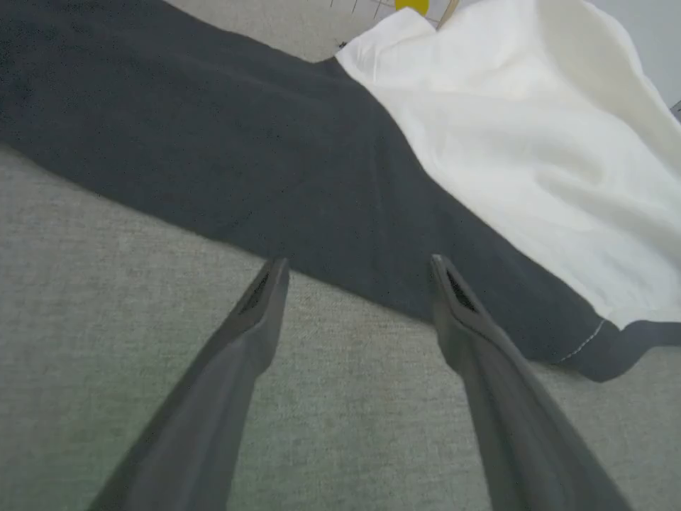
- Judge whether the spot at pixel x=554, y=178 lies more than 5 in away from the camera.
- yes
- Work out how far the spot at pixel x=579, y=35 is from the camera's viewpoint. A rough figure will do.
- I'd estimate 24 cm.
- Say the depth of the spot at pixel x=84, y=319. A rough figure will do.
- The depth is 11 cm.
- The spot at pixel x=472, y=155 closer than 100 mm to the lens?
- no
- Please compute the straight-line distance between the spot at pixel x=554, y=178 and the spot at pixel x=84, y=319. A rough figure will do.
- About 25 cm apart.
